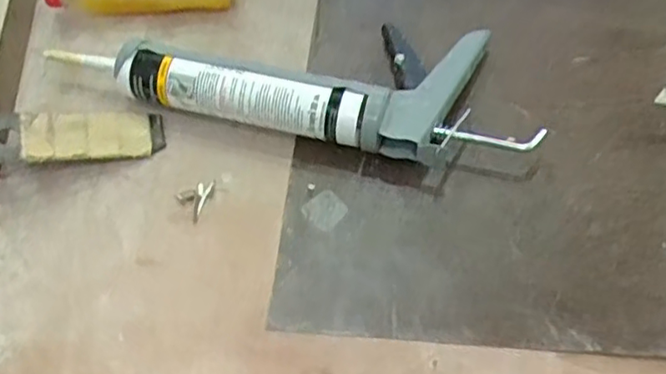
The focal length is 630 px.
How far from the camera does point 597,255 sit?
0.46 m

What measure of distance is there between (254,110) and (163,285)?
154mm

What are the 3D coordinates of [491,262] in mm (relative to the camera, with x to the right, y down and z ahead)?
(115, 55, 457)

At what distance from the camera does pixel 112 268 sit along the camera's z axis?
1.564 feet

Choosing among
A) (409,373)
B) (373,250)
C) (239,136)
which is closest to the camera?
(409,373)

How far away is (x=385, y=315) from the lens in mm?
442

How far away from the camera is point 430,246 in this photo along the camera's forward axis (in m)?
0.47

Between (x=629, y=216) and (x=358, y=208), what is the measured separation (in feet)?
0.67

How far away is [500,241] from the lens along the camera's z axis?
1.530 feet

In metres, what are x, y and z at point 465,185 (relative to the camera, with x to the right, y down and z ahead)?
(0.105, -0.001, 0.498)

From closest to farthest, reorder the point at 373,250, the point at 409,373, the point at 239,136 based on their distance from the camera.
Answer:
the point at 409,373 < the point at 373,250 < the point at 239,136

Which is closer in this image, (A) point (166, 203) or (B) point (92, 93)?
(A) point (166, 203)

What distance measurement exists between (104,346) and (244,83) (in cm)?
22.4

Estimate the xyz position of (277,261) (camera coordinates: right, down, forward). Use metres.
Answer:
(-0.042, 0.056, 0.471)

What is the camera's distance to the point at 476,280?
0.45m

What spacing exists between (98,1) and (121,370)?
37.0 cm

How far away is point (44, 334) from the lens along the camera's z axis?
451 mm

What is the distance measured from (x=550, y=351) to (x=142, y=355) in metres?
0.28

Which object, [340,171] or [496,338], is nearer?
[496,338]

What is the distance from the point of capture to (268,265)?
0.47m

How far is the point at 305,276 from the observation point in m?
0.46

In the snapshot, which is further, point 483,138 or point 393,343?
point 483,138

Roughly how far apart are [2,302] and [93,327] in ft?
0.25
